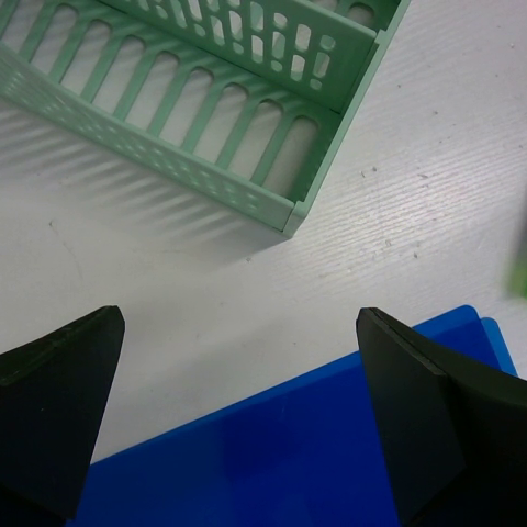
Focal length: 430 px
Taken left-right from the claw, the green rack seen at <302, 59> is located 0.031 m right.
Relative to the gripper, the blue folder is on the right.
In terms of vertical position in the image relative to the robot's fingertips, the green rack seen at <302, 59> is further up.
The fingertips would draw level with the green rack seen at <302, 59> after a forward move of 0.146 m.
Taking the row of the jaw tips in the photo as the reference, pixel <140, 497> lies below it.
